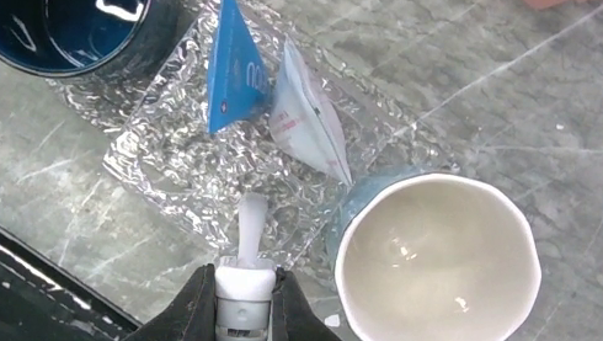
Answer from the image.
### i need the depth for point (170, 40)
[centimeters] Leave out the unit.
29.7

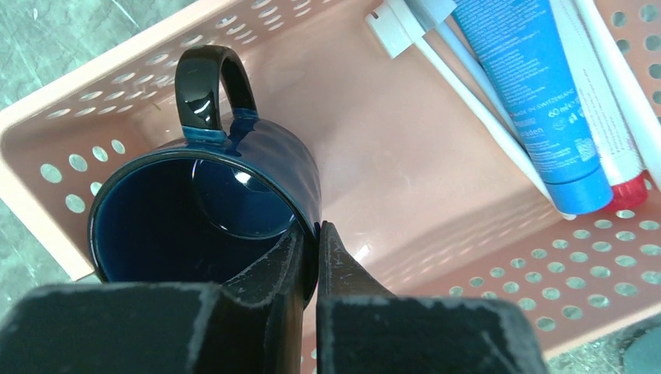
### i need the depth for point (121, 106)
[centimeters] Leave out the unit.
16.5

